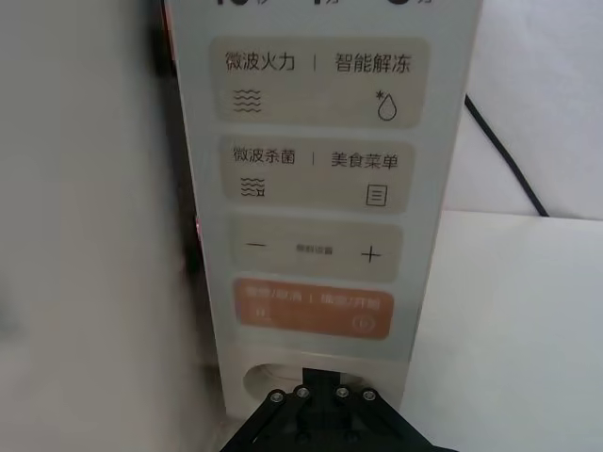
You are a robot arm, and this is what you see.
[INFO] range to pixel x=395, y=190: 10.9 cm
[INFO] the orange key seen at x=313, y=309 distance to camera: 13.6 cm
[INFO] nearer the camera, pixel x=316, y=258 or pixel x=499, y=352: pixel x=316, y=258
[INFO] the control panel seen at x=311, y=187 depth value: 11.3 cm
[INFO] distance from camera to pixel x=264, y=326: 14.3 cm
[INFO] estimated depth of pixel x=279, y=341: 14.6 cm
[INFO] direct distance the orange key seen at x=313, y=309–the control panel seen at x=311, y=187: 4.8 cm
[INFO] camera-to-pixel x=322, y=164 distance: 10.9 cm
